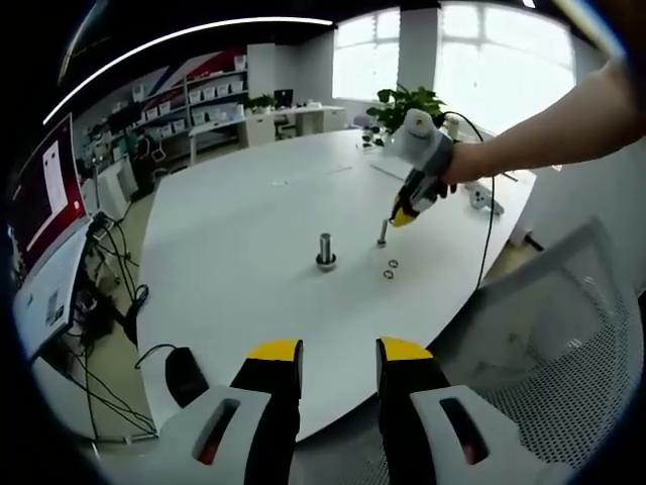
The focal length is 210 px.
### At what distance from the camera does point [482, 109] appear (cm)?
around 168.0 centimeters

### What's the range from the camera to point [283, 110] (cm)?
around 294.1 centimeters

### Tell me which of point [441, 329] and point [471, 289] sits nearer to the lens.
point [441, 329]

### Determine whether point [157, 179] or point [318, 419] is closer to the camera.
point [318, 419]

### From where this photo was taken, how far away is point [423, 253] (cm)?
around 41.9 centimeters

